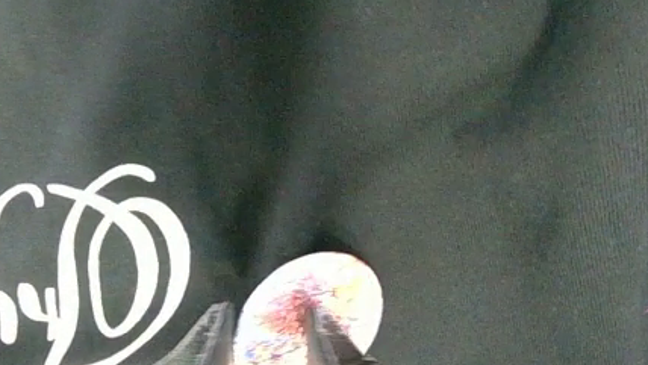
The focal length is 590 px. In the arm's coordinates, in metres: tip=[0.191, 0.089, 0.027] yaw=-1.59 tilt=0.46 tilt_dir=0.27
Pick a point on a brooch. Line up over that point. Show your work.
Brooch: at (347, 296)
Where the gripper would land: (269, 318)
Gap right in the image ~ 0.019 m
Gap up in the image ~ 0.005 m
Image right, in the arm's axes = (cos(yaw), sin(yaw)) = (cos(-1.59), sin(-1.59)) = (-0.019, -1.000)
Image up, in the arm's axes = (-sin(yaw), cos(yaw)) = (1.000, -0.019)
Move = gap right * image right + gap up * image up = 0.019 * (-0.019, -1.000) + 0.005 * (1.000, -0.019) = (0.005, -0.019) m
Target = tip + move = (0.191, 0.089) + (0.005, -0.019) = (0.196, 0.070) m
Length of the move = sqrt(0.005**2 + (-0.019)**2) = 0.01965 m
Lined up already (within 0.02 m)? 0.01965 < 0.02, so yes
